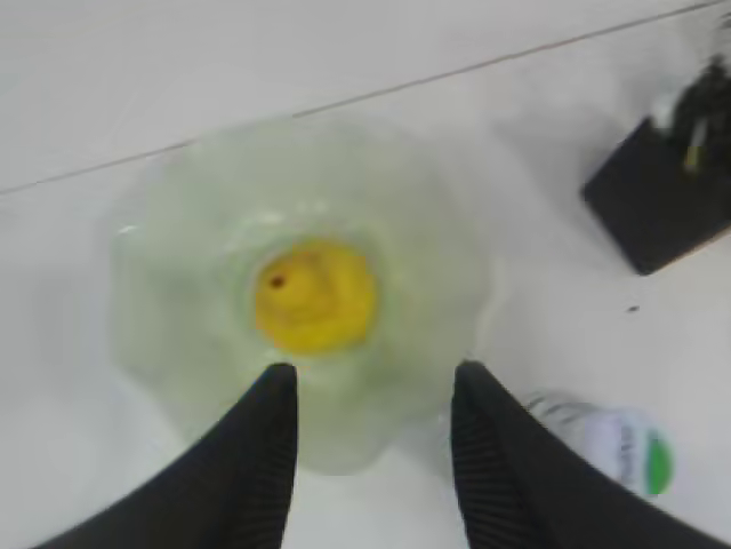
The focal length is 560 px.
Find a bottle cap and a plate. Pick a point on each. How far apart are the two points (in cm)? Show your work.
Bottle cap: at (623, 452), depth ≈ 18.8 cm
Plate: at (173, 229), depth ≈ 33.9 cm
Offset in the image plane ≈ 21.7 cm
Depth offset = 33.9 − 18.8 = 15.1 cm
Total distance = √(offset in the image plane² + depth offset²) = √(21.7² + 15.1²) = 26.4 cm
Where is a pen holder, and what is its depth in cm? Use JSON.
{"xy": [663, 206], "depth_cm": 33.4}
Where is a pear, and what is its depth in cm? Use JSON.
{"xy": [314, 297], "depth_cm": 29.1}
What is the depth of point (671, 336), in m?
0.370
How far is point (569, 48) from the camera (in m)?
0.441
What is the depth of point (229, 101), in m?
0.412
